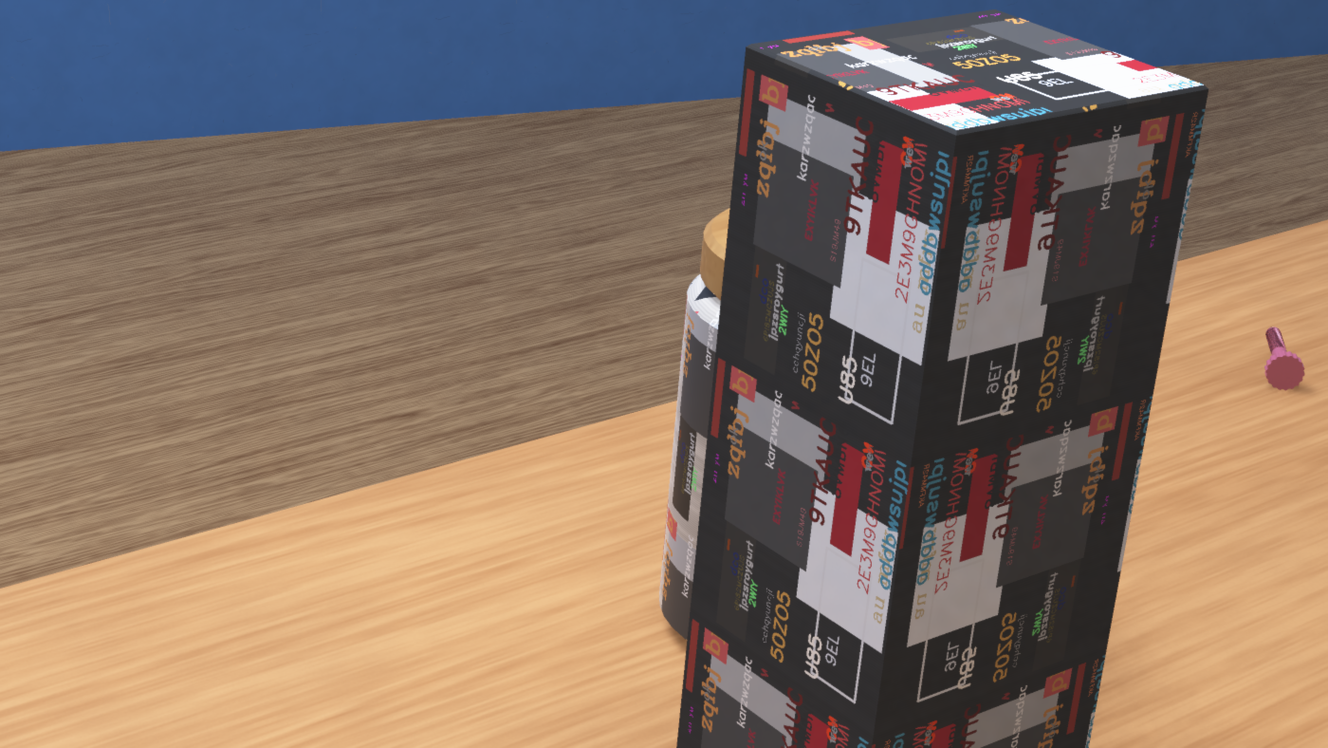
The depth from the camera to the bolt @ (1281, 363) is 0.887 meters.
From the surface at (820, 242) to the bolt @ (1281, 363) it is 0.425 meters.
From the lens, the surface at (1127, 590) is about 0.735 meters away.
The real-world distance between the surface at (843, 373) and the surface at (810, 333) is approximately 0.013 meters.
